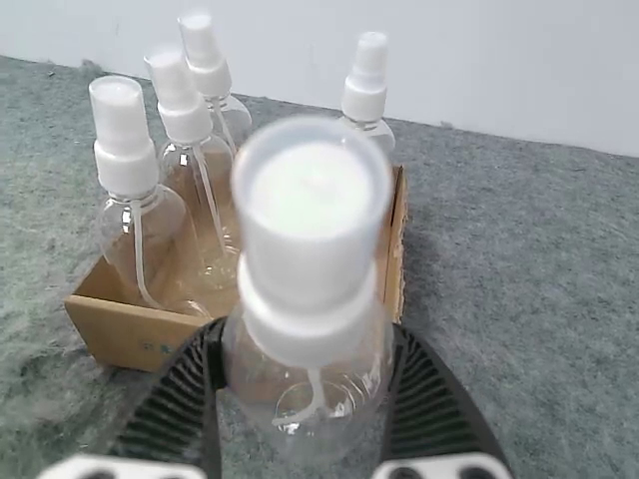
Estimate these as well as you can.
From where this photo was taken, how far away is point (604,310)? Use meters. 0.319 meters.
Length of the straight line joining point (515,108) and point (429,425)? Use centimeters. 45.3 centimeters.
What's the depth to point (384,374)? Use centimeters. 11.6 centimeters.
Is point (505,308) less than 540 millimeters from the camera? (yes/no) Yes.
